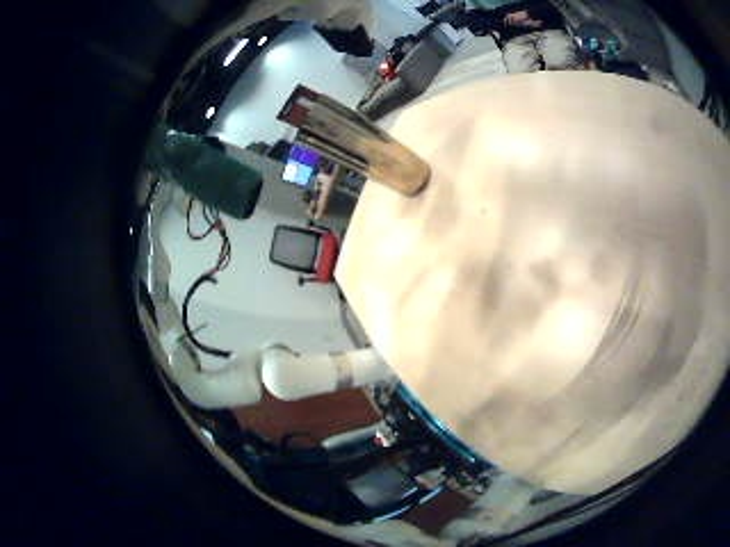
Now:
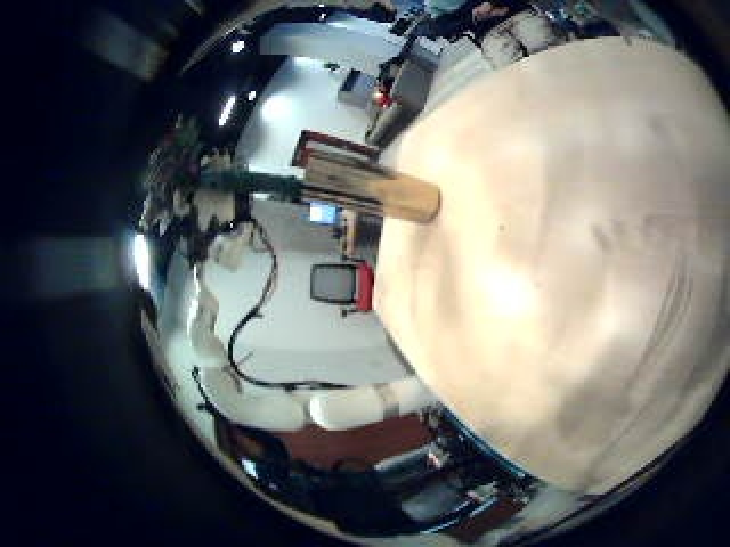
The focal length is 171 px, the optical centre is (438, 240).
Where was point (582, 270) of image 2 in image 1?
[551, 259]
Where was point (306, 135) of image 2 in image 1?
[300, 90]
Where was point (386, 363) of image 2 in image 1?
[337, 336]
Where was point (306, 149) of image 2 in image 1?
[296, 104]
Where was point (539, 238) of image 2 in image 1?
[517, 226]
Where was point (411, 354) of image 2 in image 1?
[370, 328]
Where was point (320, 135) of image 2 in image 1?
[314, 93]
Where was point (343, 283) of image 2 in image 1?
[304, 250]
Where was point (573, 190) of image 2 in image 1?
[555, 191]
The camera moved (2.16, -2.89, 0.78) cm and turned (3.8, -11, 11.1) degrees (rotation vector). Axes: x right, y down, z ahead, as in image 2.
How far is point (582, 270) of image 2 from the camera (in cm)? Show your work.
Same point in image 1: (551, 259)
Lens distortion: too large to triangulate
Estimated depth ≈ 15.5 cm
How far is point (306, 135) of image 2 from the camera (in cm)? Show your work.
Same point in image 1: (300, 90)
Lens distortion: too large to triangulate
Estimated depth ≈ 255.6 cm
